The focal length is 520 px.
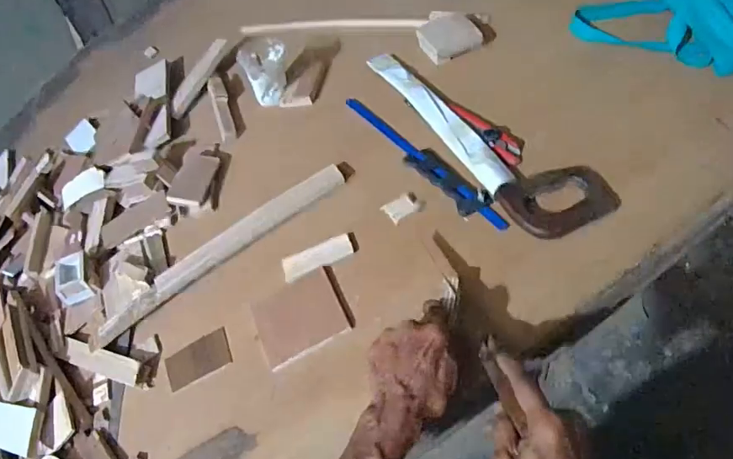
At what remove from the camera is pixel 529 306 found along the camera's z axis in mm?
504

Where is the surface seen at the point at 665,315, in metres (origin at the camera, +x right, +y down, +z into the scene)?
(0.829, 0.225, 1.256)

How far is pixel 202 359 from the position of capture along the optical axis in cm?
57.2

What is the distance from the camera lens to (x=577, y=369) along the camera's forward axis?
1237 mm

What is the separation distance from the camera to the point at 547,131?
62.3 centimetres

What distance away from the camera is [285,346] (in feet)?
1.792

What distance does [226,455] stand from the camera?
505 millimetres

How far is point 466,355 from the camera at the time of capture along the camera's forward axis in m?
0.495

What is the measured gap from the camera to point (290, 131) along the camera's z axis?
0.720 metres

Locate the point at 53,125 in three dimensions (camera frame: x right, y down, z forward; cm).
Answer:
(-70.1, -25.0, 98.3)

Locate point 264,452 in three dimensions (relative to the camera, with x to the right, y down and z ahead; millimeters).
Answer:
(-113, 227, 499)

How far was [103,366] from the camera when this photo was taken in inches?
23.00
